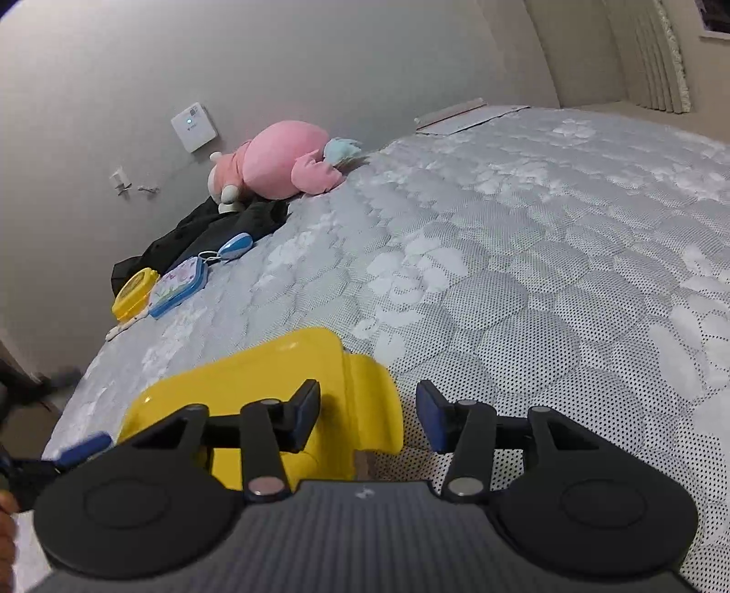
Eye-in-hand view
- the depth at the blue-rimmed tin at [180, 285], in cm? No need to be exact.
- 62 cm, roughly.
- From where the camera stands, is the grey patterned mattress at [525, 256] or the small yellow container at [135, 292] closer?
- The grey patterned mattress is closest.
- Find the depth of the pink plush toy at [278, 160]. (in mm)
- Looks like 826 mm.
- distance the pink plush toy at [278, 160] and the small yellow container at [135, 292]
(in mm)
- Estimated: 506 mm.
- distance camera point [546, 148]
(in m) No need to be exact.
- That's 0.49 m.
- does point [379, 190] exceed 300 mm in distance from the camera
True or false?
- True.
